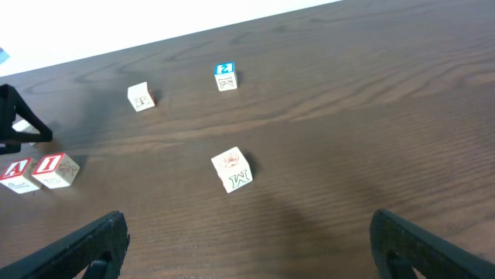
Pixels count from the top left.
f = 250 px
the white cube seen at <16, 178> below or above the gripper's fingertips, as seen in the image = above
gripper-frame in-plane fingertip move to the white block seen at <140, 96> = 159 millimetres to the left / 27 millimetres down
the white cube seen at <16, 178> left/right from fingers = 272 millimetres to the left
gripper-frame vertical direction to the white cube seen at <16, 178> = down
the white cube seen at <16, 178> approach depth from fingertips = 175 millimetres
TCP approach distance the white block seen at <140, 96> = 294 millimetres
